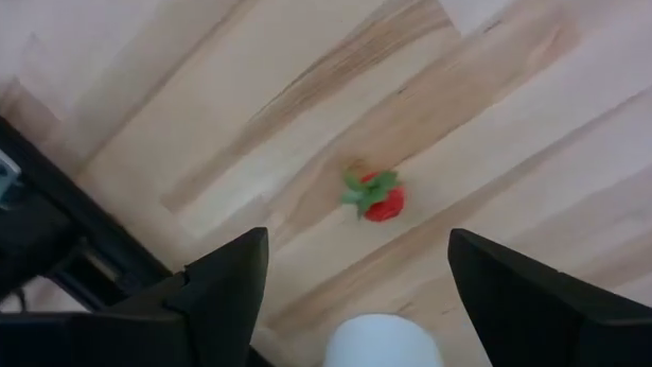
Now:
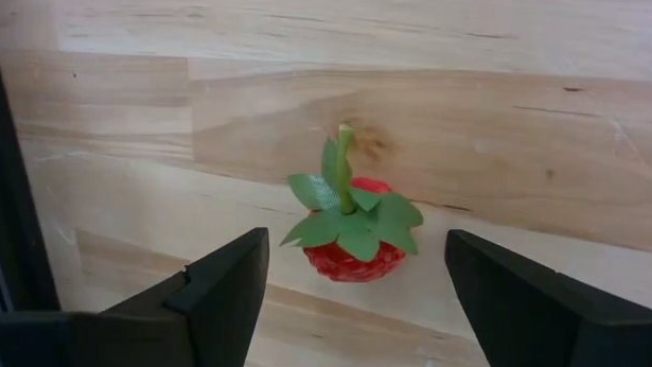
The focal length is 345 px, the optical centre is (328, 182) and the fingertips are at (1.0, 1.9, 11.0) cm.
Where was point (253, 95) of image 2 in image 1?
[300, 183]
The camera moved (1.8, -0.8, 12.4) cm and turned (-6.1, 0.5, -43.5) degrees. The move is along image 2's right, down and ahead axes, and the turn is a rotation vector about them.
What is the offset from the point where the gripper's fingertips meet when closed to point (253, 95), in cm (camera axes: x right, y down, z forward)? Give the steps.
Same point in image 1: (300, 183)
Lens distortion: small
With the camera's turn undone = (300, 183) rotated by (6.1, -0.5, 43.5) degrees = (317, 129)
Disparity in x = 317 − 253 = 64 px
Pixels from centre = 317 − 328 = -11 px
Depth = (focal length × move right − pixels from centre × move ahead) ÷ disparity = (345 × 1.8 − (-11) × 12.4) ÷ 64 = (621 − (-136.4)) ÷ 64 = 757.4 ÷ 64 = 11.8 cm
Right of the camera = (x − centre x) × depth ÷ focal length = (253 − 328) × 11.8 ÷ 345 = -2.6 cm
Down from the camera = (y − centre y) × depth ÷ focal length = (95 − 182) × 11.8 ÷ 345 = -3.0 cm
Offset = (right, down, depth) − fingertips = (-2.6, -3.0, 11.8) − (1.0, 1.9, 11.0) = (-3.6, -4.9, 0.8) cm
If I closed now, would that point be between the fingertips? no
